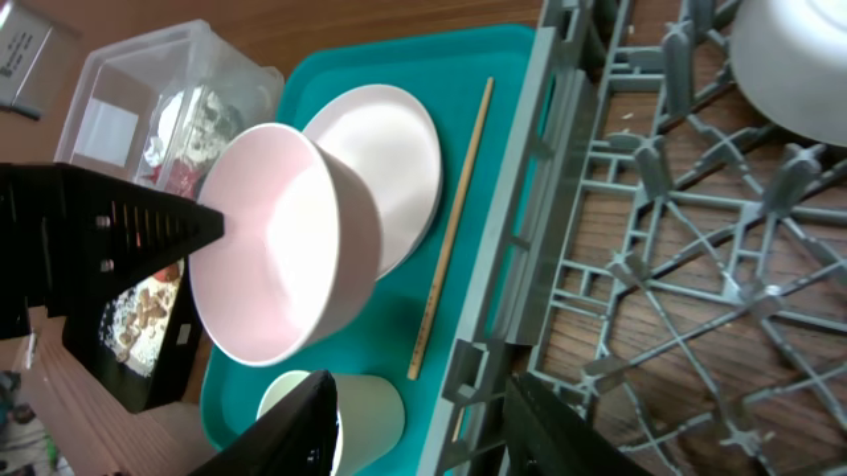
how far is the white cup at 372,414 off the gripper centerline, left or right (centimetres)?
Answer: It comes to 3 centimetres left.
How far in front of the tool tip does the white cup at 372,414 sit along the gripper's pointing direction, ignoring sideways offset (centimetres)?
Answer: Roughly 14 centimetres.
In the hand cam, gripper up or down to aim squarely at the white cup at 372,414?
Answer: Down in the wrist-cam view.
